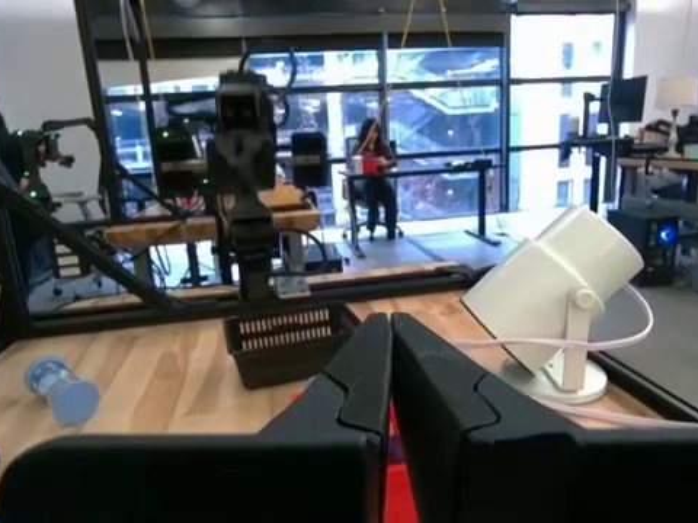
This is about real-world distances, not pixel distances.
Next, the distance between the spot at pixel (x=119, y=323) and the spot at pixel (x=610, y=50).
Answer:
about 4.986 meters
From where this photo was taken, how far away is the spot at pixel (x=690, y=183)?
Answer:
about 3.207 meters
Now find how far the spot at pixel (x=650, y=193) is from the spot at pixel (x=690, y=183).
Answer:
about 0.239 meters
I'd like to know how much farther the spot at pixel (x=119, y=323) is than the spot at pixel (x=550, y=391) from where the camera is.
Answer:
about 0.272 meters
